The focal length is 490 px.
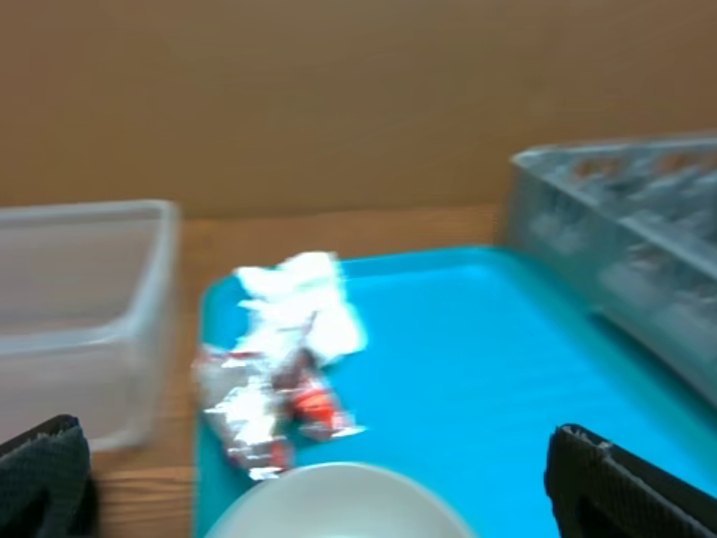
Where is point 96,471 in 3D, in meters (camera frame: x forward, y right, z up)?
(0.275, -0.156, -0.121)

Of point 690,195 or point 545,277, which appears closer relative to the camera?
point 545,277

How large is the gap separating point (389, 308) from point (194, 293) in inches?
7.17

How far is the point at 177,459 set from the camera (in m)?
0.29

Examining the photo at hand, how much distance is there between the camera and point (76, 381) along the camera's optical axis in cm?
24.9

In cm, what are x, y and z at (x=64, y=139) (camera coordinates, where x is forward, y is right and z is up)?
(54.1, -34.4, 15.2)

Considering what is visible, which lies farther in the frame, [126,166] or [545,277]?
[126,166]

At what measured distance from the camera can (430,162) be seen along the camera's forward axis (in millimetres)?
624

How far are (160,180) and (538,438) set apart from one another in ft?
1.62

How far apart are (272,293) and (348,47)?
318 mm

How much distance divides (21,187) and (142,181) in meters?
0.15

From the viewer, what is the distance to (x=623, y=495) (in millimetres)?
76

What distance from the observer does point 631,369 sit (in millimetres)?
359

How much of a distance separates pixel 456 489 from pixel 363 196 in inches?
16.47

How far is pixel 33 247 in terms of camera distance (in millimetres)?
372

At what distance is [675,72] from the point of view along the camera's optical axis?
623 millimetres

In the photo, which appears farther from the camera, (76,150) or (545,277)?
(76,150)

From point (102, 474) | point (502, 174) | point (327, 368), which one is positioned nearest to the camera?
point (102, 474)

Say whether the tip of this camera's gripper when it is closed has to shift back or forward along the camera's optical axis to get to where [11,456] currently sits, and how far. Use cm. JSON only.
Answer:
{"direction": "back", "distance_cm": 2.6}

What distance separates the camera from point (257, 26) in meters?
0.52

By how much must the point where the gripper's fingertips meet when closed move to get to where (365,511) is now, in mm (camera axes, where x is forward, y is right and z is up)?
(139, 12, -83)

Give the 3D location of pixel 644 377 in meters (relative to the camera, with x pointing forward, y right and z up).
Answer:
(0.351, 0.198, -0.075)

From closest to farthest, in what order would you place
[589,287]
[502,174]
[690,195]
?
1. [589,287]
2. [690,195]
3. [502,174]

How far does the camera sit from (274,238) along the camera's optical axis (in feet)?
1.83

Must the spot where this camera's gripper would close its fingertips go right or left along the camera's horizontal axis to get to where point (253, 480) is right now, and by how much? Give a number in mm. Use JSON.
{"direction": "left", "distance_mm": 50}

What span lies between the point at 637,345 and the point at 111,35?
0.57 meters

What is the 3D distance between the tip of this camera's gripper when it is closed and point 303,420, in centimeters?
22.0
